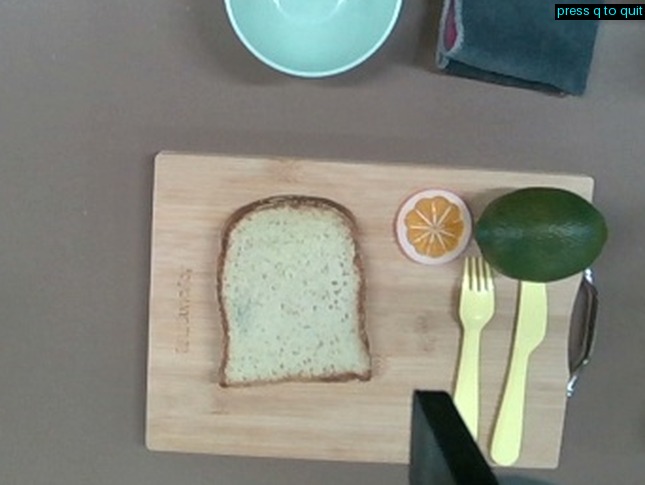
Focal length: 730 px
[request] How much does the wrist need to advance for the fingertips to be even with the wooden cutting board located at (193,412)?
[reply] 15.3 inches
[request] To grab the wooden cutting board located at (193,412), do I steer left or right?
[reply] left
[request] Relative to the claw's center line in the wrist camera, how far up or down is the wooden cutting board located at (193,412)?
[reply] down by 7.8 inches
